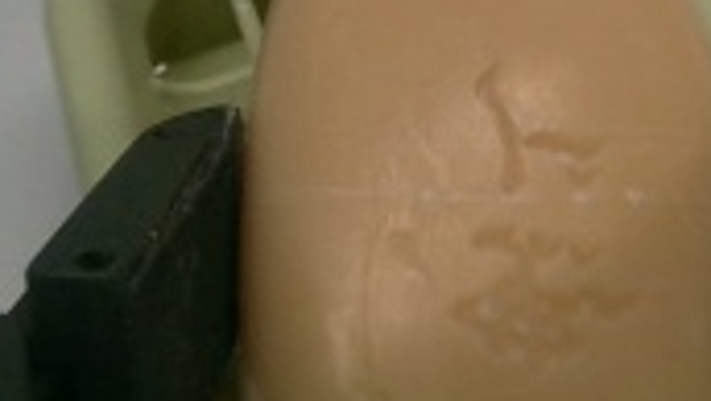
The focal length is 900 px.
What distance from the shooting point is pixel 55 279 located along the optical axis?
6.7 centimetres

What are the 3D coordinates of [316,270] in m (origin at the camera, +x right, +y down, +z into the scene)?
(-0.003, 0.006, 0.078)

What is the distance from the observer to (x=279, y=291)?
0.261ft

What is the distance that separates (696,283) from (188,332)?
0.04 meters

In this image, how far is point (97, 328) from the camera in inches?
2.65

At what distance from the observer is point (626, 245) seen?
3.02 inches

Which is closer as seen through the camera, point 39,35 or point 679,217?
point 679,217

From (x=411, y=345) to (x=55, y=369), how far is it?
27mm

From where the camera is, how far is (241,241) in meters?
0.09

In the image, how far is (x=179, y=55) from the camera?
0.455ft

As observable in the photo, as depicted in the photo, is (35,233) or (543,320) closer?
(543,320)

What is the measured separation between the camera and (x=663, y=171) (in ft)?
0.26

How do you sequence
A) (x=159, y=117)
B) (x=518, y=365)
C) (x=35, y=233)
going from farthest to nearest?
1. (x=35, y=233)
2. (x=159, y=117)
3. (x=518, y=365)

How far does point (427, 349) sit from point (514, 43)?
2.9 centimetres

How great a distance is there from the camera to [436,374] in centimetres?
7.4

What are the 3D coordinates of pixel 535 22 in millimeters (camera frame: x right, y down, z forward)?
(17, -17, 84)

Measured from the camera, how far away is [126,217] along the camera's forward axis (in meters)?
0.07

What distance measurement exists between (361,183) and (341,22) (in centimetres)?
1.7

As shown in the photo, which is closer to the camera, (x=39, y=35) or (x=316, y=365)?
(x=316, y=365)

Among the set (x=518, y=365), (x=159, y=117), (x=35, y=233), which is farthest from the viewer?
(x=35, y=233)

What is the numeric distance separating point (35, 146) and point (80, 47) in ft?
0.12

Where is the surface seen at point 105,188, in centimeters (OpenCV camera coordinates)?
(-2.2, -0.1, 8.1)
